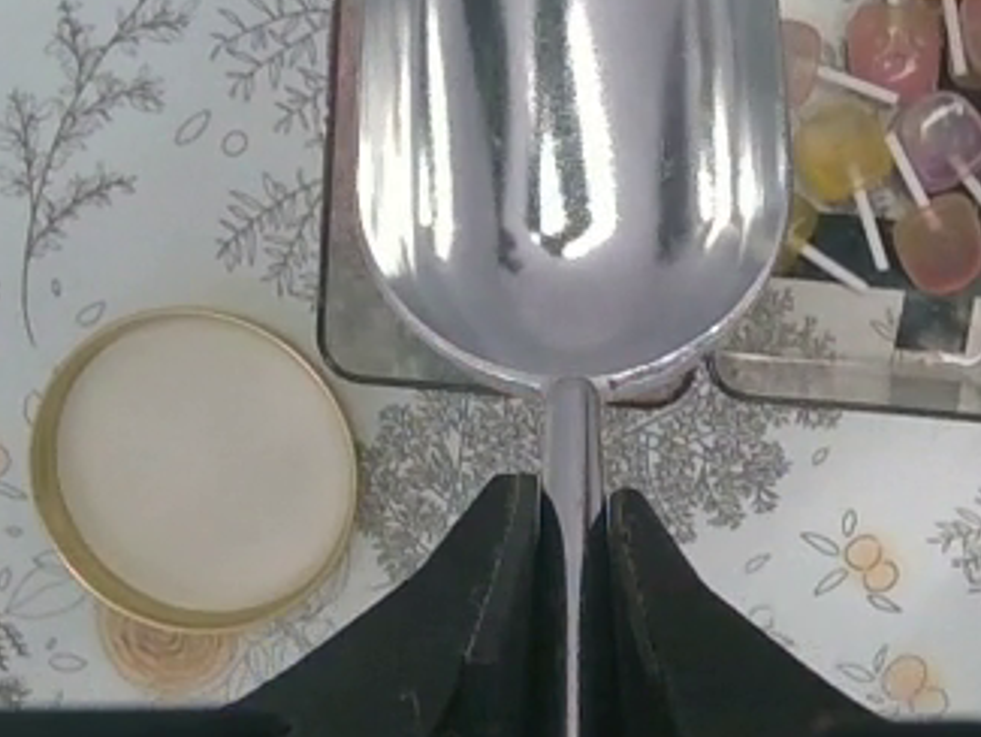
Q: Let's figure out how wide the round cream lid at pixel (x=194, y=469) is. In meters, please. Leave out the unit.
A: 0.084
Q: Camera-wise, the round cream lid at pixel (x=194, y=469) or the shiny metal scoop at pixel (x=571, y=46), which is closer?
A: shiny metal scoop
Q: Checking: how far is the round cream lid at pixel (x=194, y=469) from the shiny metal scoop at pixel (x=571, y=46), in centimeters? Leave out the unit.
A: 21.4
